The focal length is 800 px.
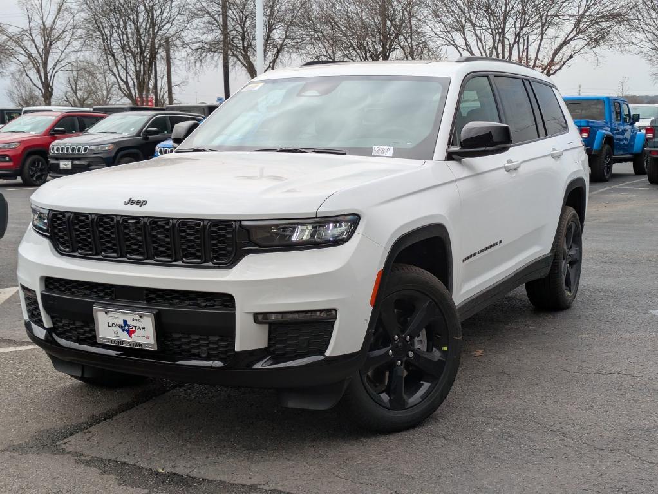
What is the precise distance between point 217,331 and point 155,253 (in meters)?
0.44

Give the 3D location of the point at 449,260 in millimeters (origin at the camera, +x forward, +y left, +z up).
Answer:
(4137, -623, -70)

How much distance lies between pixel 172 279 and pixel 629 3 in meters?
32.3

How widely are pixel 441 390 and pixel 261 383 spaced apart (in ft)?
3.42

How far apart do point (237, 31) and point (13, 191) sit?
21337mm

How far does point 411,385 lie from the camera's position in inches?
154

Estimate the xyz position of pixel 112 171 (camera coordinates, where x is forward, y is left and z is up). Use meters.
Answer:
(4.12, 1.11, 0.39)

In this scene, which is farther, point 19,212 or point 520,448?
point 19,212

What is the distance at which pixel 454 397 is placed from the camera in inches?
170

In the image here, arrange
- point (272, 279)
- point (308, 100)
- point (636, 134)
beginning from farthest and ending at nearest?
point (636, 134) > point (308, 100) > point (272, 279)

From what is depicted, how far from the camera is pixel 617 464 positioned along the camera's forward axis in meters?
3.45

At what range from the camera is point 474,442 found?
12.1 feet

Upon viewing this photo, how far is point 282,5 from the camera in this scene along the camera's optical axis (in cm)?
3559

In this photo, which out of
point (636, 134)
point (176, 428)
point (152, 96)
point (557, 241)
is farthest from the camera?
point (152, 96)

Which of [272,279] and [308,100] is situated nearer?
[272,279]

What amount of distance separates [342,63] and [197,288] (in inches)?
98.7

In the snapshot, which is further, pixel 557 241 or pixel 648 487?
pixel 557 241

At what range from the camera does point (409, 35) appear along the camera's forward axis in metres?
32.2

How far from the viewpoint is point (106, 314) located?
3430 mm

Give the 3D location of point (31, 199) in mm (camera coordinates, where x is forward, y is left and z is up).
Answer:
(3971, 1476, 236)

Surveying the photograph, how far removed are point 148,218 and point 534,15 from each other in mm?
30006

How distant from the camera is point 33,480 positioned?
332 cm

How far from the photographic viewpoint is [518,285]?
17.4ft
